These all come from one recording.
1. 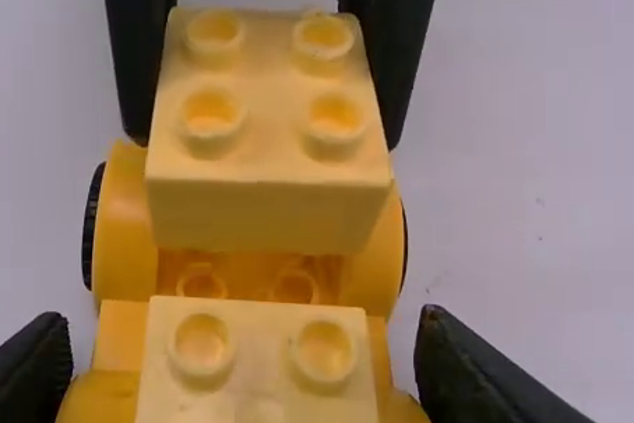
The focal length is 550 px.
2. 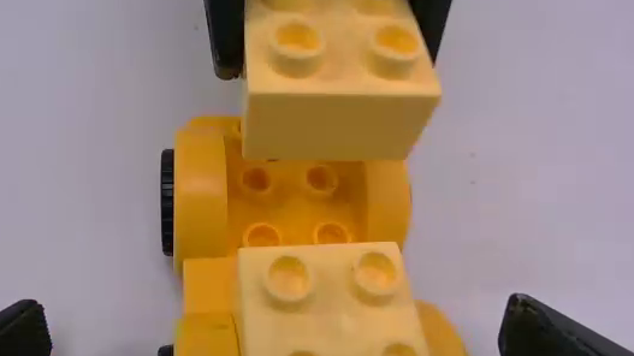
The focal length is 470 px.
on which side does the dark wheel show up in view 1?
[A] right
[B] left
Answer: [B] left
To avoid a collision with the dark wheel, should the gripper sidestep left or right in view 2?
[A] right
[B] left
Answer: [A] right
